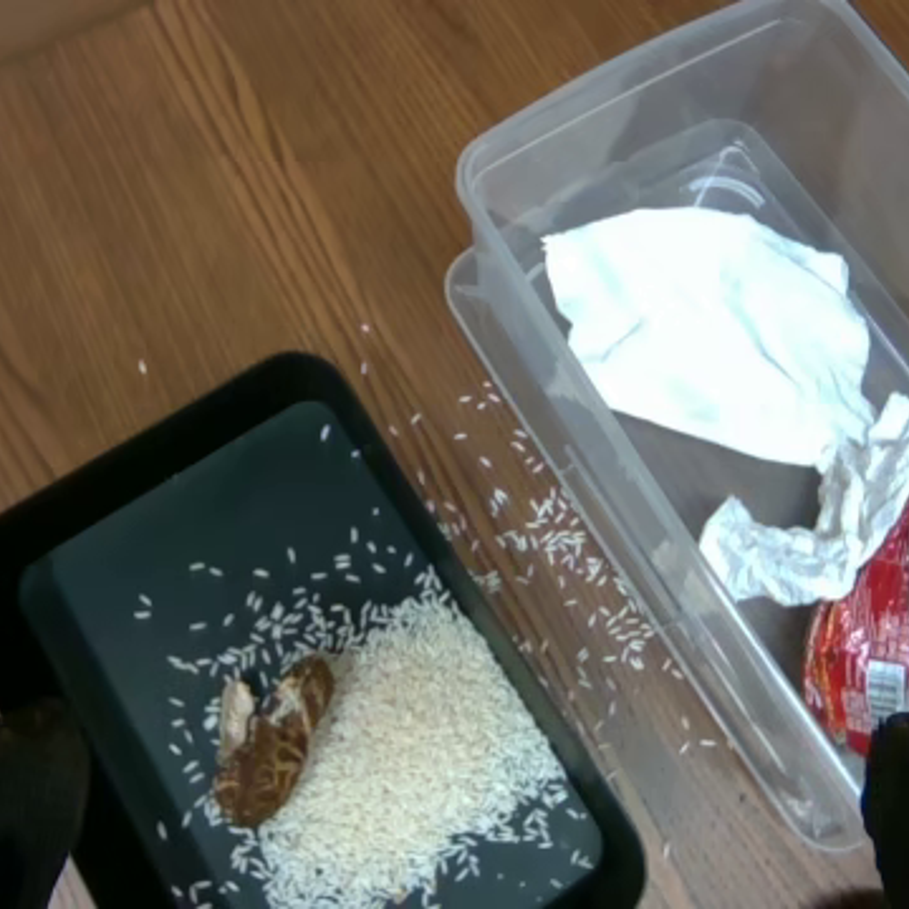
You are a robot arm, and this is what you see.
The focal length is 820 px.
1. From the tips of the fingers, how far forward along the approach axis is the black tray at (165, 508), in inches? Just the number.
10.3
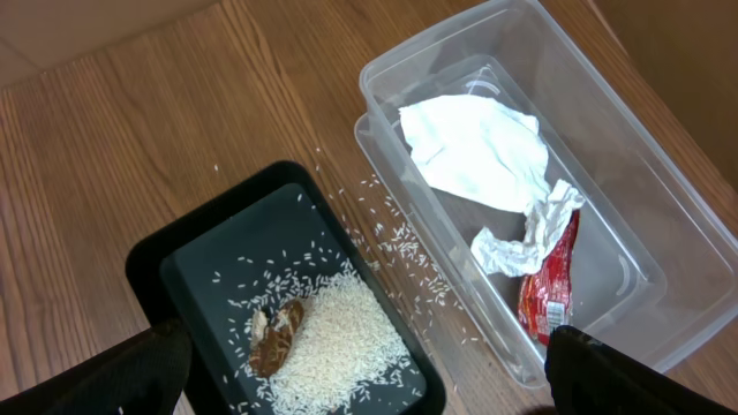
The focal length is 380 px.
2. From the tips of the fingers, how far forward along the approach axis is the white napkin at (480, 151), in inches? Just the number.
12.0
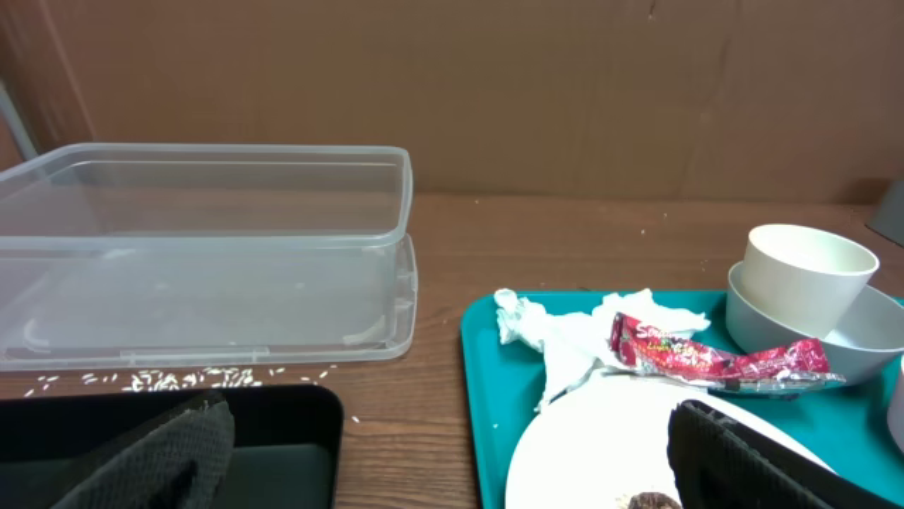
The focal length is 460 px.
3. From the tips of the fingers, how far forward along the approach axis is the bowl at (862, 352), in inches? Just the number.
6.6
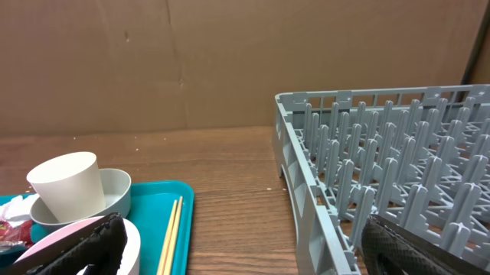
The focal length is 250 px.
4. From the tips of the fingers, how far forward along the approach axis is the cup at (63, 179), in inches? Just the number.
6.8
